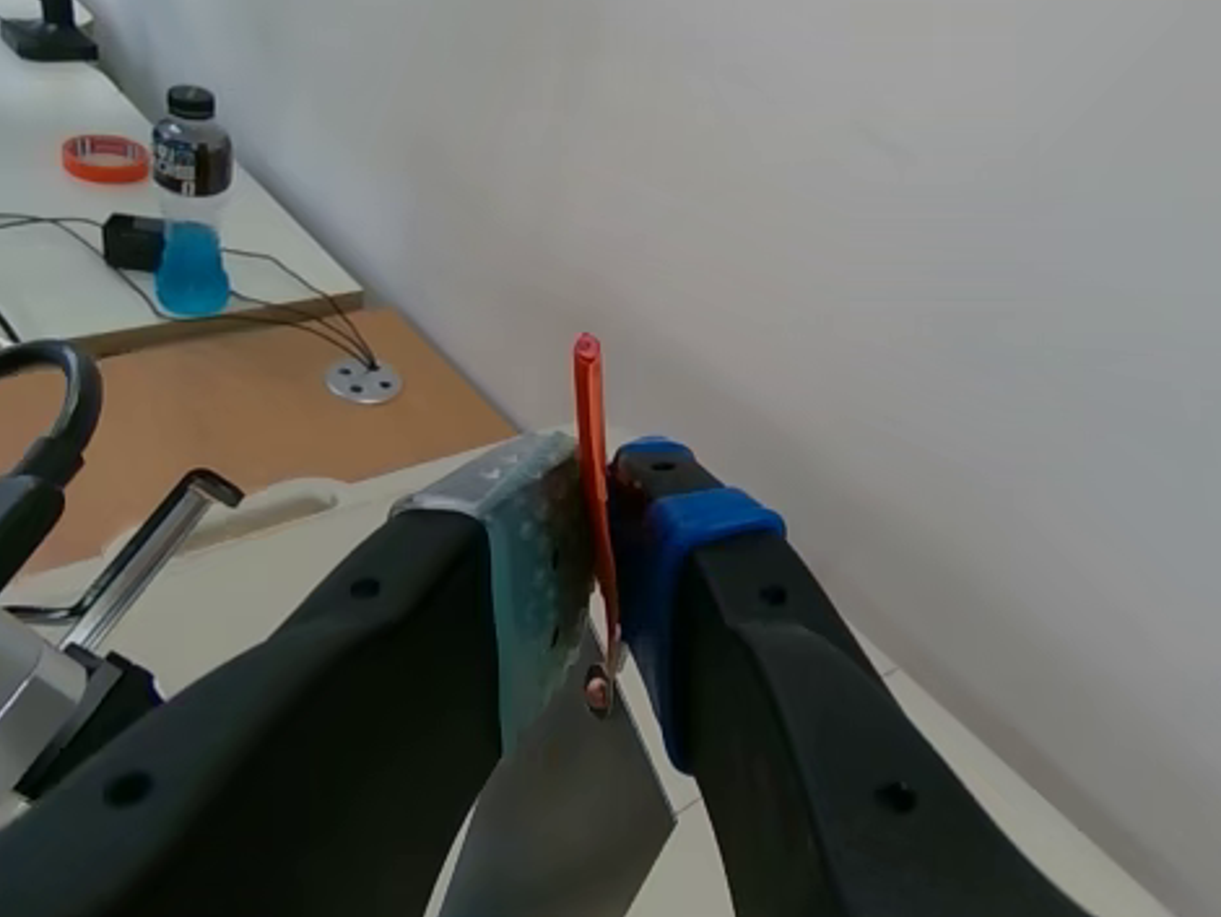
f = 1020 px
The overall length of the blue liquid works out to 9.0 centimeters.
